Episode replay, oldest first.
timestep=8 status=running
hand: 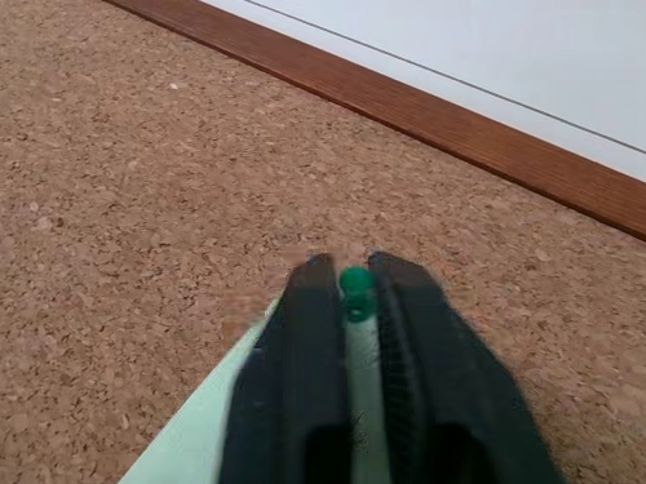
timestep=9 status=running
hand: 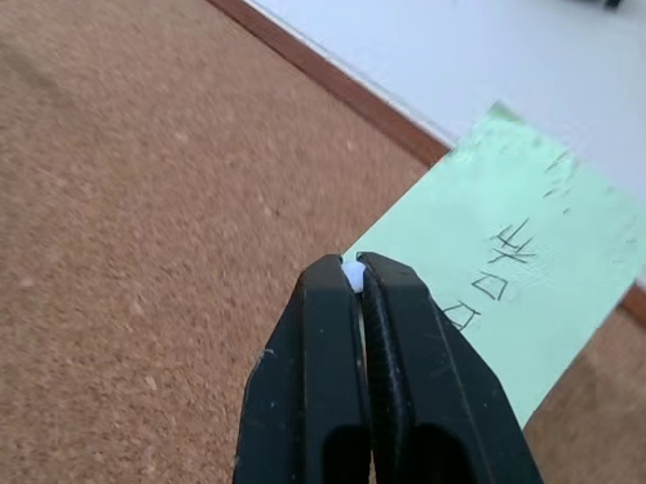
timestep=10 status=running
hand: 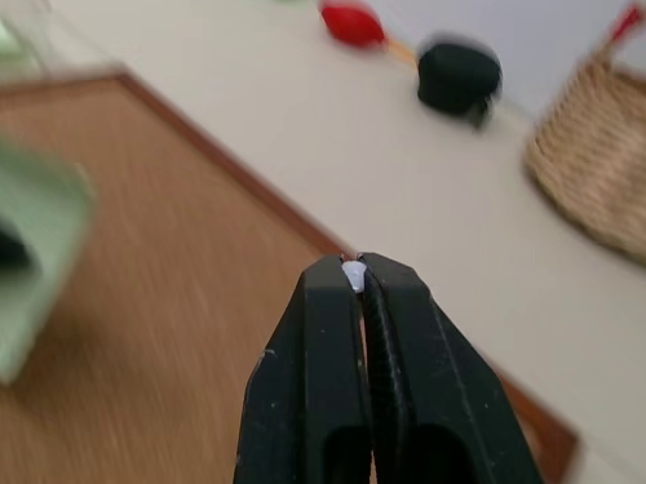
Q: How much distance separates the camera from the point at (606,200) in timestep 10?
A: 38.6 centimetres
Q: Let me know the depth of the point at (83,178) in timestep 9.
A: 18.5 centimetres
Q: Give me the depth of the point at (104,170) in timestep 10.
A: 28.2 centimetres
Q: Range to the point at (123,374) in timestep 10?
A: 20.0 centimetres
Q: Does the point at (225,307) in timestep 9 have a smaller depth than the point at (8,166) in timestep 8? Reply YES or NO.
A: NO
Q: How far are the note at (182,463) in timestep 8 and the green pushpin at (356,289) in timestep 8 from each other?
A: 4.5 centimetres
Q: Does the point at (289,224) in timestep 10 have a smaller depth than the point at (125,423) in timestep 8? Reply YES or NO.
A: NO
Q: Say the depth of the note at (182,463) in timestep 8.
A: 9.1 centimetres
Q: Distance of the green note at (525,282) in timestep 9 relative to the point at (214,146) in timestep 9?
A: 13.7 centimetres
